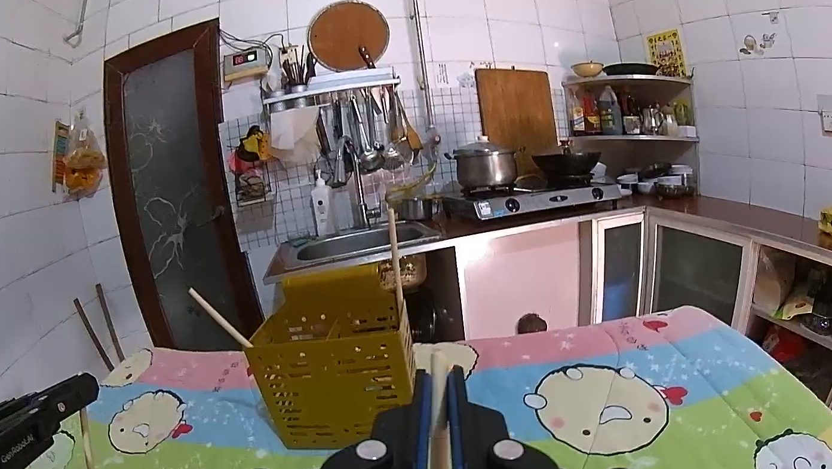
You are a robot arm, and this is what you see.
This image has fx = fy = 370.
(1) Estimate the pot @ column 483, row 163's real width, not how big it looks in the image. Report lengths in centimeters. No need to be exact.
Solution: The span of the pot @ column 483, row 163 from edge to edge is 25cm.
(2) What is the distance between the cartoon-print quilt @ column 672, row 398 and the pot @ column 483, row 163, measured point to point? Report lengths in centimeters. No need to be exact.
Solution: In the real scene, the cartoon-print quilt @ column 672, row 398 and the pot @ column 483, row 163 are separated by 118cm, point to point.
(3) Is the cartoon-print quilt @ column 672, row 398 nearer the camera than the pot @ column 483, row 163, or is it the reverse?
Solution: Comparing how far the cartoon-print quilt @ column 672, row 398 and the pot @ column 483, row 163 are from the camera, the nearer is the cartoon-print quilt.
